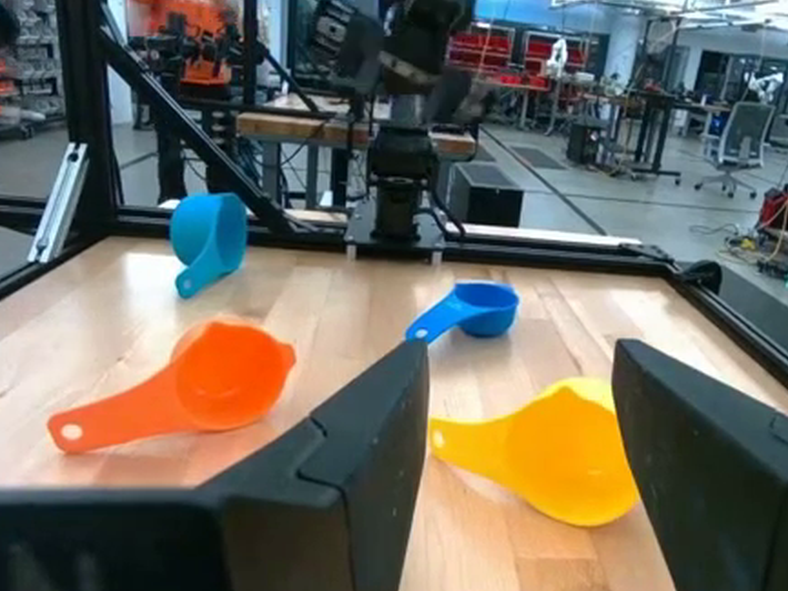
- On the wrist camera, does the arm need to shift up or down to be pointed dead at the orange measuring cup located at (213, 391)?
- To point straight at the orange measuring cup located at (213, 391), the robot's hand shifts in its camera picture down.
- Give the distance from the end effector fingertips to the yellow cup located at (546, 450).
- Measured at the fingertips, my distance to the yellow cup located at (546, 450) is 257 millimeters.
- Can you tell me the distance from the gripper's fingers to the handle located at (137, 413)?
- The distance separating the handle located at (137, 413) from the fingertips is 338 millimeters.
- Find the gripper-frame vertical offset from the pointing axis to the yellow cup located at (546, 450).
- The up/down move of the end effector in its own frame that lines it up with the yellow cup located at (546, 450) is 163 millimeters down.
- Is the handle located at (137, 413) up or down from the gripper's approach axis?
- In the tool frame, the vertical direction toward the handle located at (137, 413) is down.
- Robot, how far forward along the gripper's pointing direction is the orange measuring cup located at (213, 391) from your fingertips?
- The along-axis distance from the fingertips to the orange measuring cup located at (213, 391) works out to 242 millimeters.
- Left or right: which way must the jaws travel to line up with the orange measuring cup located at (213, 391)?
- Relative to my fingers, the orange measuring cup located at (213, 391) is on my left.
